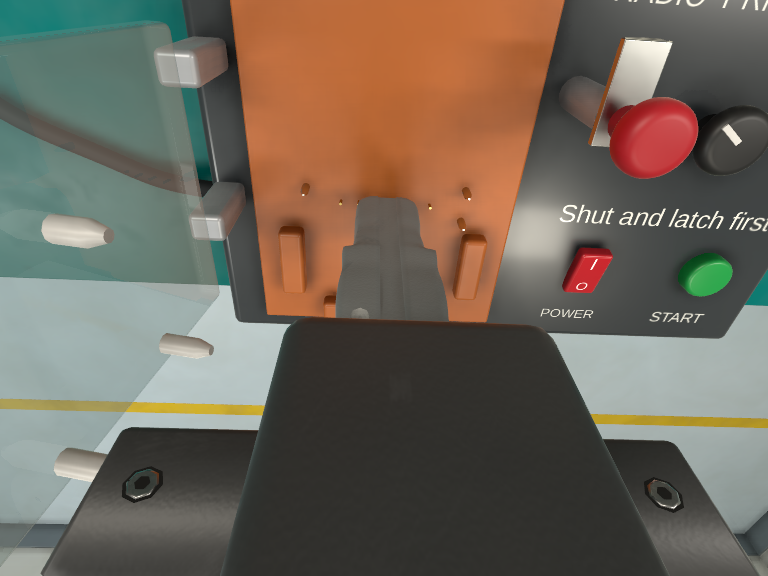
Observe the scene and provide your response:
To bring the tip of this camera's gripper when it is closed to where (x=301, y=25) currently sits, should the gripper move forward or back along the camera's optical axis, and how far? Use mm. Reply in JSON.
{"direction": "back", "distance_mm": 25}

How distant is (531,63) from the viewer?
0.487ft

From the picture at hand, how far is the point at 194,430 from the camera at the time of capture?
0.06 m

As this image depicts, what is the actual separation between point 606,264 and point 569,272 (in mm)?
15

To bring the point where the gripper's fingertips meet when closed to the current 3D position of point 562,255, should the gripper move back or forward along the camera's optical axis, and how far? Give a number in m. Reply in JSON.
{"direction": "forward", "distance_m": 0.032}

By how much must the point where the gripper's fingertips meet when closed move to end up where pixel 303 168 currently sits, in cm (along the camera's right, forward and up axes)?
(-3.1, 0.1, 1.9)

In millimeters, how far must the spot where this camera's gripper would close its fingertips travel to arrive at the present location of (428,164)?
26

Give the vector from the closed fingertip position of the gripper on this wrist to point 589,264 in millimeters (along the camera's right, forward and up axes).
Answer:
(88, 26, -16)

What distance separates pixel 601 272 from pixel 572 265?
1.3 centimetres

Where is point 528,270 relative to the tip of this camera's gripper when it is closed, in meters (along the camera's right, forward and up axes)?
(0.065, 0.036, -0.018)

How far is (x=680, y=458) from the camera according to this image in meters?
0.06

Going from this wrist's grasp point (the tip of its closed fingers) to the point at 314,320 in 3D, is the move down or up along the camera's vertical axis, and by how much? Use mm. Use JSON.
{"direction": "down", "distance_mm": 30}

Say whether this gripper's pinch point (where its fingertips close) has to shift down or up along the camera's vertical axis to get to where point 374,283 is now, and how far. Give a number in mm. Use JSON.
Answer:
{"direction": "down", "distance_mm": 25}

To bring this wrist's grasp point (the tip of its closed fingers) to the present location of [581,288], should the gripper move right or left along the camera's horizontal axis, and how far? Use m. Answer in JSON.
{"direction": "right", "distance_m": 0.090}

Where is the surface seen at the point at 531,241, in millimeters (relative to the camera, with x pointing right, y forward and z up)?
(64, 194, 20)

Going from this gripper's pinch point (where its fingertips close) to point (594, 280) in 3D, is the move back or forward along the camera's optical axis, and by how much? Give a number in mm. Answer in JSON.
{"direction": "forward", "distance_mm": 34}

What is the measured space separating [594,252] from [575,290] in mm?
22

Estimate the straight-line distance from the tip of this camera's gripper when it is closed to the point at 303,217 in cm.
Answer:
3.6

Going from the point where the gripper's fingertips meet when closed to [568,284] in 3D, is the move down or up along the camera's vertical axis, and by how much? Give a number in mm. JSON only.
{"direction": "down", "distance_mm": 25}

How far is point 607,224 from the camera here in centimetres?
19.0
